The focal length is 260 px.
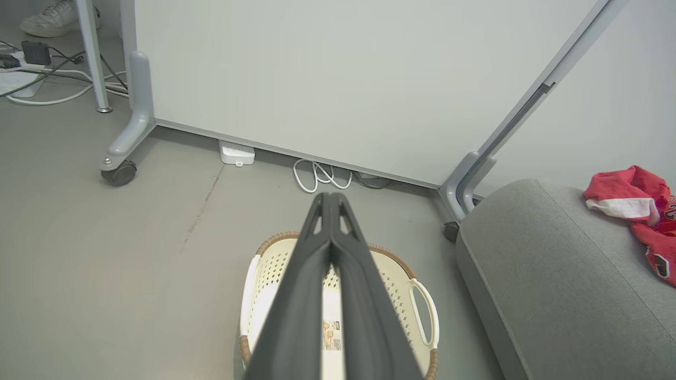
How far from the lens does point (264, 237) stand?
606mm

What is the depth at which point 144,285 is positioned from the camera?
449mm

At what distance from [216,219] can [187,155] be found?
0.24 m

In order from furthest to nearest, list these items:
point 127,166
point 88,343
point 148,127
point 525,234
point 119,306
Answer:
point 148,127 → point 127,166 → point 525,234 → point 119,306 → point 88,343

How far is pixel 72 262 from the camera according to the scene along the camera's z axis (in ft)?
1.42

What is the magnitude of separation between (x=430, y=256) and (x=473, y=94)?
469 mm

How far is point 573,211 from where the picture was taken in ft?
1.57

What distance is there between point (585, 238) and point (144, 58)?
95.5 cm

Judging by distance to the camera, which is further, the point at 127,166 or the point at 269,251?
the point at 127,166

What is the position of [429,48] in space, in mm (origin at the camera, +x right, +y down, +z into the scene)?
(219, -314, 601)

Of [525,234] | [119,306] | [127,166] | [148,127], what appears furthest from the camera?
[148,127]

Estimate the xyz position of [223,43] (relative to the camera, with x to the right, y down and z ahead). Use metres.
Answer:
(-0.248, -0.306, 0.562)

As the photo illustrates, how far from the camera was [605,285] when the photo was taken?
376mm

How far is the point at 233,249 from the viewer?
560 mm

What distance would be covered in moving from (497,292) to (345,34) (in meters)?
0.65

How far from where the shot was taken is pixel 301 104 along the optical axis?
0.67 meters

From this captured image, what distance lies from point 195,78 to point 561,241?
0.84 meters

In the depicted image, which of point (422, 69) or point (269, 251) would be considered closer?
point (269, 251)

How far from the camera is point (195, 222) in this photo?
1.885 feet

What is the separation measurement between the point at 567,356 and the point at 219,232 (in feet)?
2.21

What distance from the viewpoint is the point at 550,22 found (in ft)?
1.88

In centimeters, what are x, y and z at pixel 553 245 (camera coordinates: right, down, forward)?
(39.8, 11.8, 45.8)

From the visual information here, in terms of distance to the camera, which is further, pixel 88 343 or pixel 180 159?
pixel 180 159
